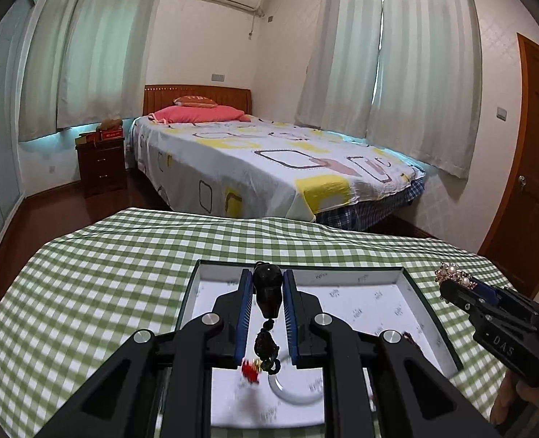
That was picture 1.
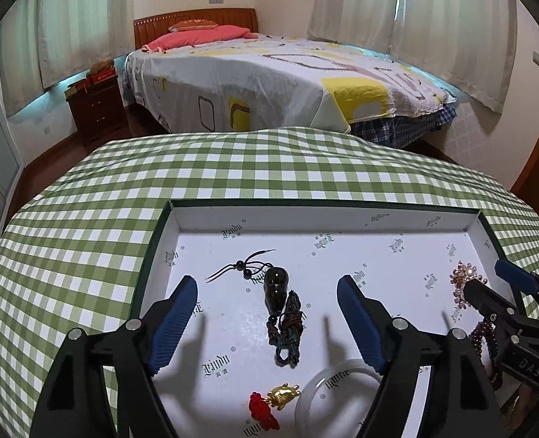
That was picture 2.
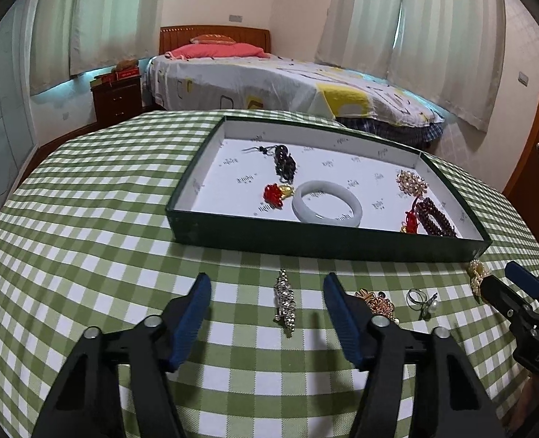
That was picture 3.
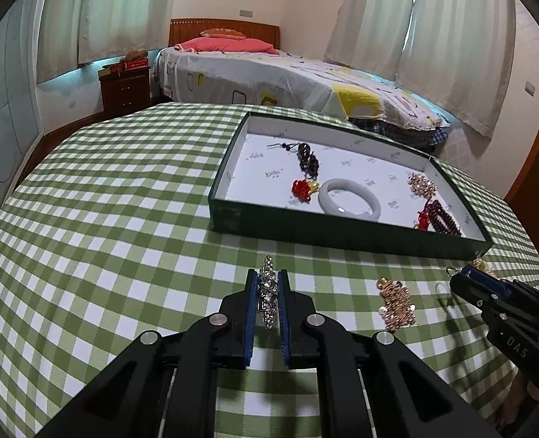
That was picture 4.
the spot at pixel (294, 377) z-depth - 10.5 centimetres
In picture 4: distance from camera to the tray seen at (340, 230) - 16.6 centimetres
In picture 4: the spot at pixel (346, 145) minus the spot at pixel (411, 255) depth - 14.0 centimetres
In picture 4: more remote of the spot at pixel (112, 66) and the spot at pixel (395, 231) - The spot at pixel (112, 66)
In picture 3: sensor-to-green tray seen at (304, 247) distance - 16.0 centimetres
